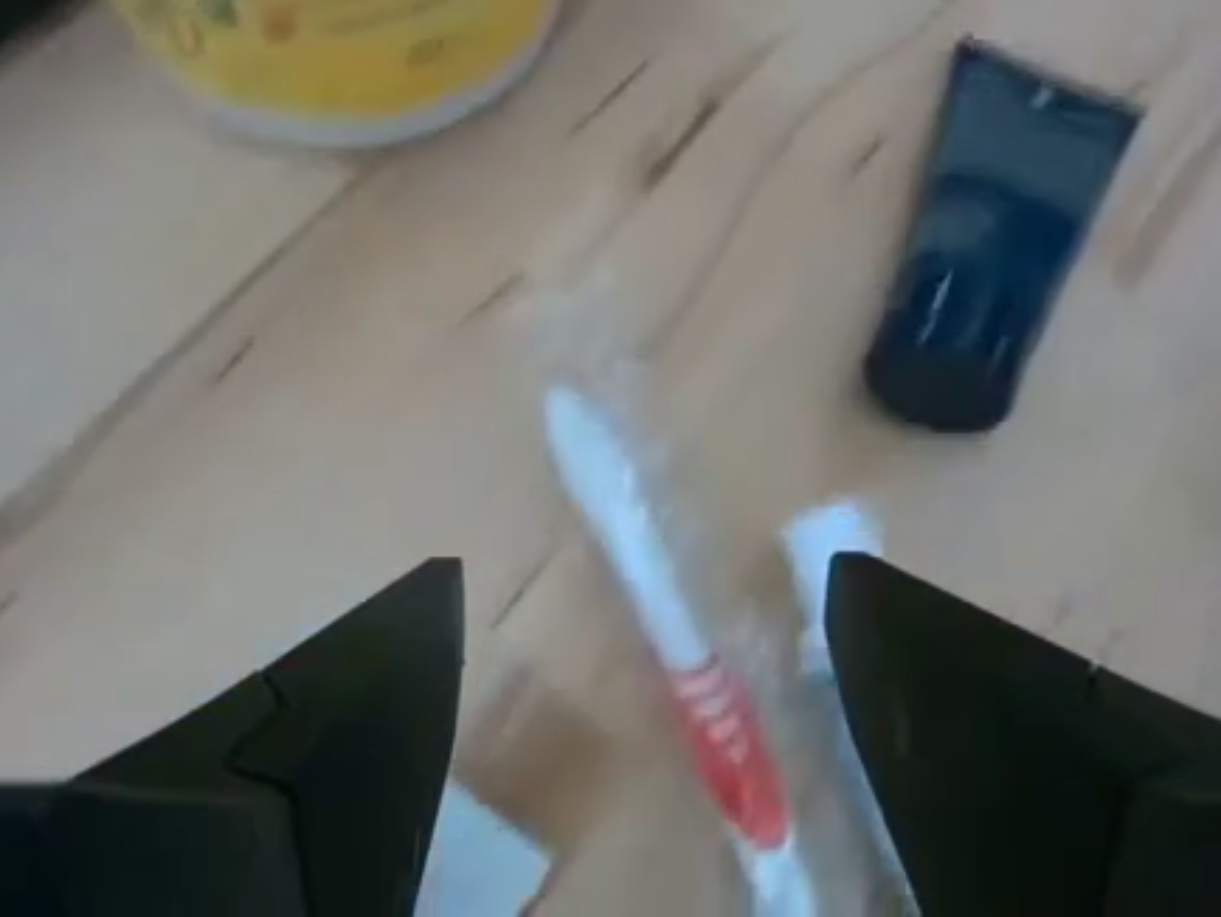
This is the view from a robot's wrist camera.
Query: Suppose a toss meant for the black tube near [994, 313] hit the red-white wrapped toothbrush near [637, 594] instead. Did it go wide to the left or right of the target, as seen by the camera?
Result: left
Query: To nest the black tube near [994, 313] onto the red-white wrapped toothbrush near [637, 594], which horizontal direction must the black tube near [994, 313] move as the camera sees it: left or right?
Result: left
